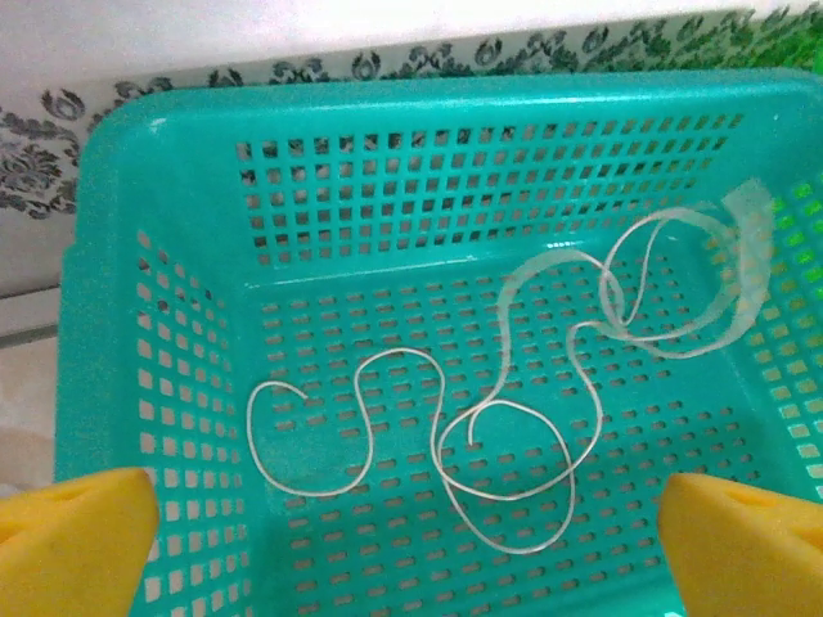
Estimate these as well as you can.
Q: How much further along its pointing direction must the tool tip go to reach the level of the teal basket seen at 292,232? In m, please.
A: 0.170 meters
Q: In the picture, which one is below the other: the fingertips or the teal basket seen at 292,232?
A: The fingertips
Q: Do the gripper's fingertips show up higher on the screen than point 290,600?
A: Yes
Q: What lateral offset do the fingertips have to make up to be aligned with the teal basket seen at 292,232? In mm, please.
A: Left by 56 millimeters
